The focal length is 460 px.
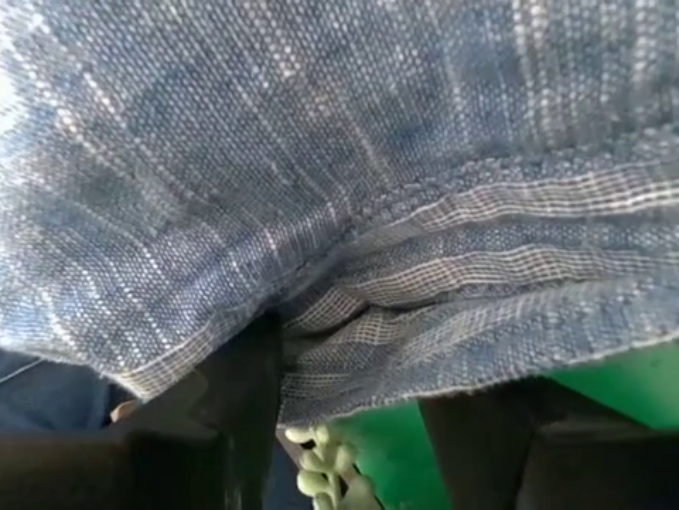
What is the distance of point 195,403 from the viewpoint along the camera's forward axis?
0.060 metres

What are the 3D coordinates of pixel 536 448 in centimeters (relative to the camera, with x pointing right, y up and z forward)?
(2.6, -2.6, 6.2)

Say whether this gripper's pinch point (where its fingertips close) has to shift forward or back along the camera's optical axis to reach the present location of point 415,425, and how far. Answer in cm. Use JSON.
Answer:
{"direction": "forward", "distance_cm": 4.6}

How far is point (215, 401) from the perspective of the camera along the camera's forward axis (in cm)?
6.1

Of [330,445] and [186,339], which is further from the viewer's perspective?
[330,445]

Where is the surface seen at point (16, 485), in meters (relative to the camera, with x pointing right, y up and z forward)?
(-0.025, -0.017, 0.033)

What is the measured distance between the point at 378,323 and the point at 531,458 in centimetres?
3.3

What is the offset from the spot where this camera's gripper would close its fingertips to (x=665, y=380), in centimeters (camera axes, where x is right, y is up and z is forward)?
(9.1, -1.7, 2.8)

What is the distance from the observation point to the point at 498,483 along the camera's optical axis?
7.2 centimetres

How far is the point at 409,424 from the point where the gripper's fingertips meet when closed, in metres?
0.063

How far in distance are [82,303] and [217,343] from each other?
23 millimetres

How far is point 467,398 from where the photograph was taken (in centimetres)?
8.0

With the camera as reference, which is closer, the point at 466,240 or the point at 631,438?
the point at 631,438

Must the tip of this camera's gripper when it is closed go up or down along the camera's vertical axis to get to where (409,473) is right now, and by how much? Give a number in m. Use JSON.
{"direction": "down", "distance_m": 0.057}

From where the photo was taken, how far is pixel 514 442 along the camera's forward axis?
0.067 m

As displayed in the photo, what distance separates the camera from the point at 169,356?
7.6 cm

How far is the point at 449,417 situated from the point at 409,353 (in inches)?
0.68

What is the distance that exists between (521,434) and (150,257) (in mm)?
62

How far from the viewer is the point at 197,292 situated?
76 millimetres

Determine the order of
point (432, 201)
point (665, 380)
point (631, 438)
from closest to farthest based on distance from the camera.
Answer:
point (631, 438), point (432, 201), point (665, 380)

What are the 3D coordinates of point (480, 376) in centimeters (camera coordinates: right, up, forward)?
(2.1, -1.8, 7.1)

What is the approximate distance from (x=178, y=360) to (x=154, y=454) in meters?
0.046

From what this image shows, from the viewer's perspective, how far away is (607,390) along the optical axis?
0.140m

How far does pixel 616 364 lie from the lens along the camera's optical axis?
0.455 ft

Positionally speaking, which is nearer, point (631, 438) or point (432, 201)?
point (631, 438)

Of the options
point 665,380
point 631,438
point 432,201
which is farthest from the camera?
point 665,380
